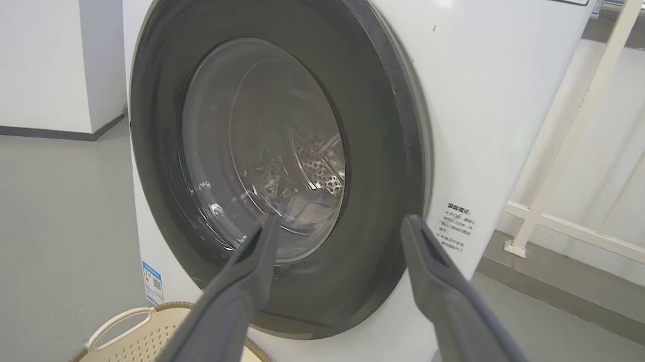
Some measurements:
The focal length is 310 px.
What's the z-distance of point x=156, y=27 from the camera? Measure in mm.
374 millimetres

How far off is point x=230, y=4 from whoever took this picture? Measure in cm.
32.0 centimetres

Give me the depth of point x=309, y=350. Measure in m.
0.446 metres

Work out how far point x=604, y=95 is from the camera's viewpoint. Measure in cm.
77.7 centimetres

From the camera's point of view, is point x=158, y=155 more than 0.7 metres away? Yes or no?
no

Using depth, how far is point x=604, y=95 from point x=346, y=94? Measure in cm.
89.1 centimetres

